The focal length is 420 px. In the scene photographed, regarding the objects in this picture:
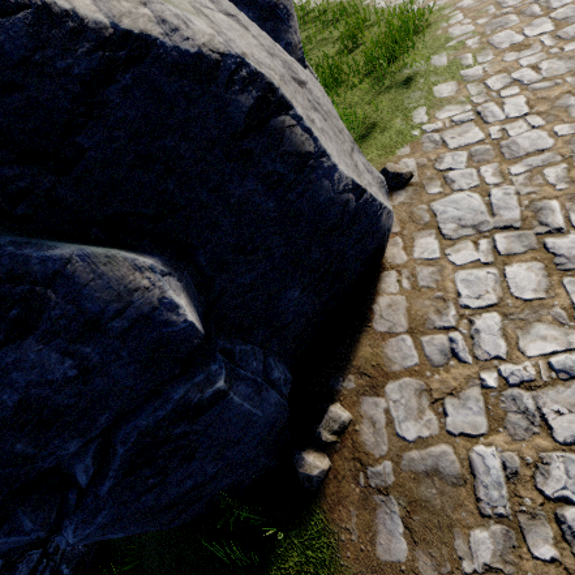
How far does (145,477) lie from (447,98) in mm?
4888

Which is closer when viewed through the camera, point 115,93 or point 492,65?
point 115,93

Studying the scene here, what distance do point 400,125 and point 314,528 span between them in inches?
162

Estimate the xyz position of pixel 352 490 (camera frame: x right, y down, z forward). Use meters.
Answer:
(0.44, 1.43, 3.05)

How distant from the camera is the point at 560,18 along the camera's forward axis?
509cm

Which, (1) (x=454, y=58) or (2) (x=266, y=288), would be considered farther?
(1) (x=454, y=58)

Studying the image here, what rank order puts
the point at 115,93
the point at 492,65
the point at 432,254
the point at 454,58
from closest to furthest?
1. the point at 115,93
2. the point at 432,254
3. the point at 492,65
4. the point at 454,58

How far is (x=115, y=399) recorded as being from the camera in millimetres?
1945

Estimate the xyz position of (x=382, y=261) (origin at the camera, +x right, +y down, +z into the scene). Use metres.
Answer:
(0.83, -0.24, 3.81)

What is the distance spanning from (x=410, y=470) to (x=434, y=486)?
172 mm

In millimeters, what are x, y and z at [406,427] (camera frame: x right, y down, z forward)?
(826, 990, 3113)

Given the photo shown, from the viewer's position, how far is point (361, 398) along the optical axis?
10.8 ft

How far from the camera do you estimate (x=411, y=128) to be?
4741 millimetres

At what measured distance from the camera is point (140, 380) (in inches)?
78.5

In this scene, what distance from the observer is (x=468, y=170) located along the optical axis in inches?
162

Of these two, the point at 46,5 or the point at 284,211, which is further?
the point at 284,211

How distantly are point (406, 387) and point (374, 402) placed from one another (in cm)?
25

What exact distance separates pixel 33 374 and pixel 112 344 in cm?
34

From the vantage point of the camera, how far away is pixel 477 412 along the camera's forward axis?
300 centimetres

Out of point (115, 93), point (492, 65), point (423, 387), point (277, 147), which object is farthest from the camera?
point (492, 65)

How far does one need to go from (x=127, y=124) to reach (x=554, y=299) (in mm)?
3085

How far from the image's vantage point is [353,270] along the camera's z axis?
3393mm

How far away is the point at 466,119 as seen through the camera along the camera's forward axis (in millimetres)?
4560
